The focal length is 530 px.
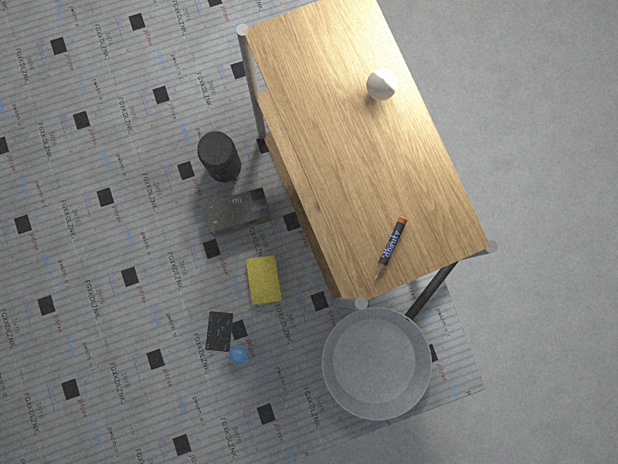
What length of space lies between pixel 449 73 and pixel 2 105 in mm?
1457

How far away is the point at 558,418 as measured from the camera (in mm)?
1811

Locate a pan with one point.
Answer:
[380,359]

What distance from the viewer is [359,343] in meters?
1.191

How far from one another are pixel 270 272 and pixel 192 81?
0.494 meters

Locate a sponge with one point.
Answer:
(263, 280)

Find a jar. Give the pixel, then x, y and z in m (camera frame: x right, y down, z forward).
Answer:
(219, 156), at (-0.183, -0.154, 1.086)

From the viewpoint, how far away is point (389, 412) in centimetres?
114.6

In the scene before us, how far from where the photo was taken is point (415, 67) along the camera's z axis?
1956mm

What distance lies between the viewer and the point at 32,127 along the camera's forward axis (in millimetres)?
1236

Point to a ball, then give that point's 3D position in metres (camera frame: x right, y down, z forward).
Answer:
(238, 355), at (-0.152, 0.266, 1.143)

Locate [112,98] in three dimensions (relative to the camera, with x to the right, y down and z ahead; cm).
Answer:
(-46.4, -31.4, 125.1)

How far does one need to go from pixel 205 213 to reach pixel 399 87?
0.551m

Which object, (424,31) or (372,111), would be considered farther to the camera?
(424,31)

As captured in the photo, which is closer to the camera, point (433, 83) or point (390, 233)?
point (390, 233)

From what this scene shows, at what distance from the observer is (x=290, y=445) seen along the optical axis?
45.79 inches

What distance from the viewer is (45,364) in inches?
46.05

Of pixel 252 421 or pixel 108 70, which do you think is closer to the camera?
pixel 252 421

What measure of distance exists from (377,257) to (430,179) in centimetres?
13.4

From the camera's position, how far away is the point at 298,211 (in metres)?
1.224

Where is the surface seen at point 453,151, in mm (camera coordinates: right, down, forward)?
(522, -290, 1920)
